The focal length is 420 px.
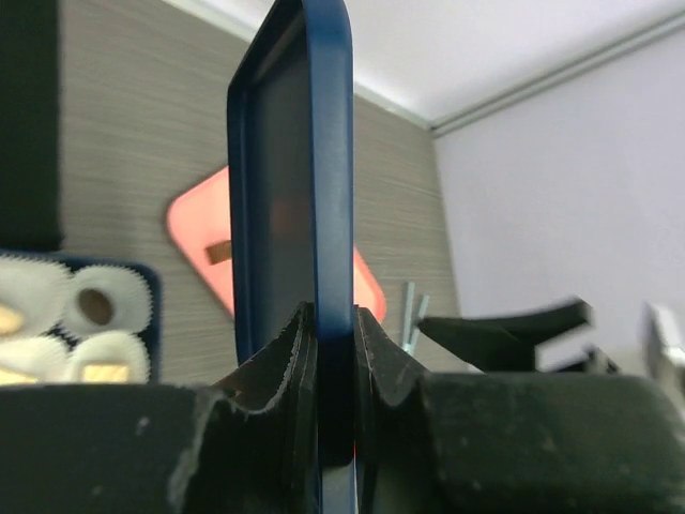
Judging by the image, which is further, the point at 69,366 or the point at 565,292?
the point at 565,292

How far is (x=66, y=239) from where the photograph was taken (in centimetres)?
36.5

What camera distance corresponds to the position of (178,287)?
0.43 metres

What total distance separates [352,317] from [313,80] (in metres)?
0.06

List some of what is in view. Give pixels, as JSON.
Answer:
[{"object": "blue lid", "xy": [305, 161]}]

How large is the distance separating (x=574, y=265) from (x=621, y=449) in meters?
0.82

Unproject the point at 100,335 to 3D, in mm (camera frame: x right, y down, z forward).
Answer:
(-200, 63, 342)

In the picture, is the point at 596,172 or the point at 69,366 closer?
the point at 69,366

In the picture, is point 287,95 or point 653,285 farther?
point 653,285

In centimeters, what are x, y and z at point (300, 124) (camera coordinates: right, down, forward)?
(-1.6, -4.9, 15.4)

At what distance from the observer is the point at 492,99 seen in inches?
33.48

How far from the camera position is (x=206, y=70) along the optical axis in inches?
20.03

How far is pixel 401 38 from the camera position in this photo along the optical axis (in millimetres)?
656

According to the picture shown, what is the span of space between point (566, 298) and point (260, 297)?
690 millimetres

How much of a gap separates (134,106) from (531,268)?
2.299 ft

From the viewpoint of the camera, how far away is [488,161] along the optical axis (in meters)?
0.87

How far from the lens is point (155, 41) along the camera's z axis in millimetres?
466

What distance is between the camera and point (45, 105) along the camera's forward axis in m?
0.37
